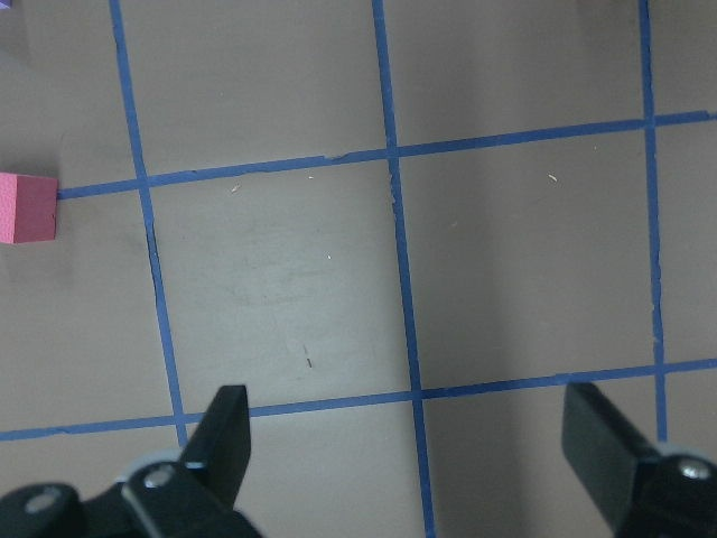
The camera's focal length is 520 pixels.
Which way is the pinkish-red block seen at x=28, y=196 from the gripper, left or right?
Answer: left
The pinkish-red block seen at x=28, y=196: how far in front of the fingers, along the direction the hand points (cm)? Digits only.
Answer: 31.1
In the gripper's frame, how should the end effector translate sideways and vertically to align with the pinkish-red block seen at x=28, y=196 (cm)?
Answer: left 31.9, up 3.7
